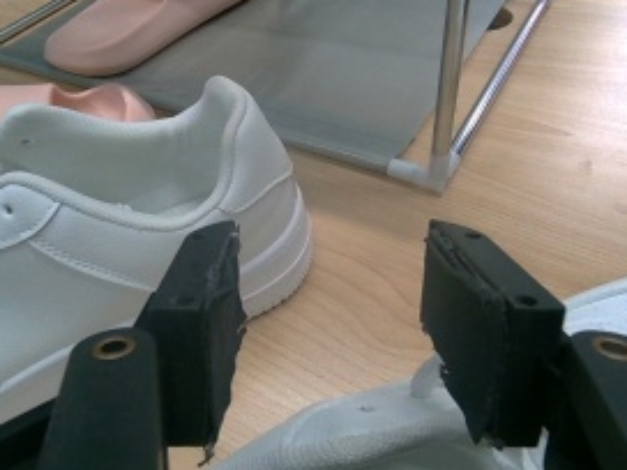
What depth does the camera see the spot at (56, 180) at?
225 millimetres
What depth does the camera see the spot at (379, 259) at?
265 millimetres
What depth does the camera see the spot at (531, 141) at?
315 millimetres
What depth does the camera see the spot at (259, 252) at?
223 millimetres
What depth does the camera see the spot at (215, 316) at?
78 millimetres
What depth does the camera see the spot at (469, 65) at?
376 millimetres
